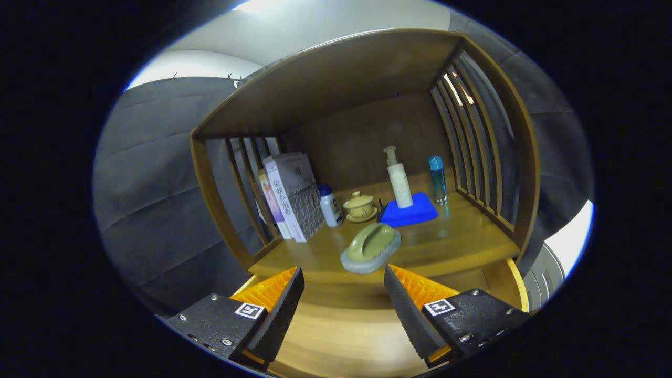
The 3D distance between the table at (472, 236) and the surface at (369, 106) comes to 47.1 cm.
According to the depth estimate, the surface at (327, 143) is 52.4 cm from the camera.
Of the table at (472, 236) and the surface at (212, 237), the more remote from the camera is the surface at (212, 237).
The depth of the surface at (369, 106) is 45.0 cm.
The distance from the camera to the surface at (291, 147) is 56.6 cm.
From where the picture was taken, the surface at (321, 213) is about 51.4 cm away.
